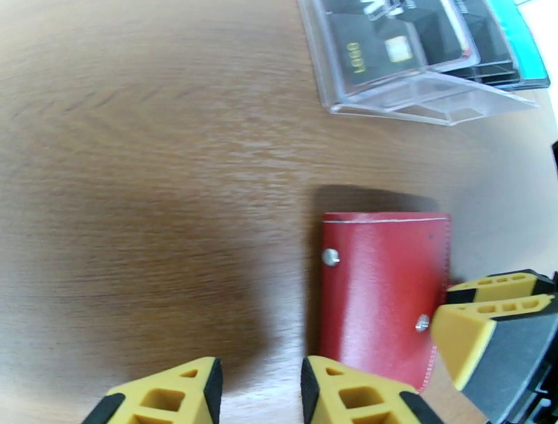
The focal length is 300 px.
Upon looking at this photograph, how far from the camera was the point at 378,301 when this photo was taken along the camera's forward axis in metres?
0.105

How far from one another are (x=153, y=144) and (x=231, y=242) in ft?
0.147

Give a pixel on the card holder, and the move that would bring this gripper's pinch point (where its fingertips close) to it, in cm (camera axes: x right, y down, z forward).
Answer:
[383,286], offset (4.3, -2.2, 1.5)

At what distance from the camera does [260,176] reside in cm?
10.7

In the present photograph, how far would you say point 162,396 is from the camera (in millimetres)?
69

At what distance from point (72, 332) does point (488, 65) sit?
0.654 ft

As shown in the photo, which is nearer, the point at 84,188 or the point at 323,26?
the point at 84,188

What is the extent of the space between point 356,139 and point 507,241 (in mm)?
166

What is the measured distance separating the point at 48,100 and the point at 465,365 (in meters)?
0.197

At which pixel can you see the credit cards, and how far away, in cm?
(376, 51), 9.5 cm

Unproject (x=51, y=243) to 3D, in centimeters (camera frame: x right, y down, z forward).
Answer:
(-7.8, 0.9, 8.3)

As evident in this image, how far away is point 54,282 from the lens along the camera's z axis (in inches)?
3.29

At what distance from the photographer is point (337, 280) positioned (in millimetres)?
104

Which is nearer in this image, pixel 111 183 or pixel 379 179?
pixel 111 183

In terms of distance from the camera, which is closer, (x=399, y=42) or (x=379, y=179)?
(x=399, y=42)

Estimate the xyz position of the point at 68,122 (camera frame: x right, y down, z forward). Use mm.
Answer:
(-73, -36, 84)

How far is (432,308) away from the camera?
118 millimetres

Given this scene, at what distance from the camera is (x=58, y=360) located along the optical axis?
82 millimetres

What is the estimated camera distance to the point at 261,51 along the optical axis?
10.6cm
